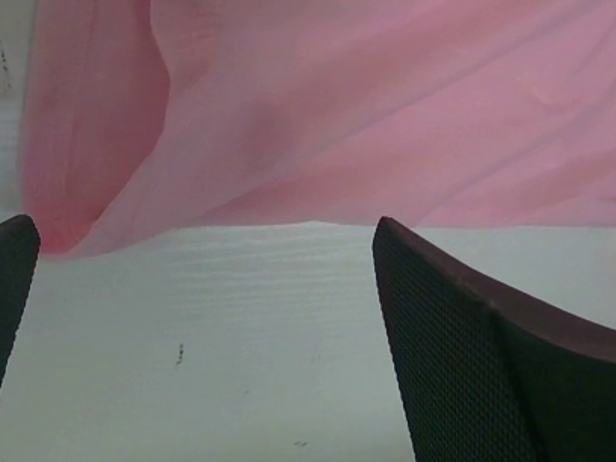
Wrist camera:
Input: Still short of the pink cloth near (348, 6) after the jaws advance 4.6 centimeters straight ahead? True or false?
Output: true
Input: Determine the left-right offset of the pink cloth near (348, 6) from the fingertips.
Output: Maybe 48 millimeters to the right.
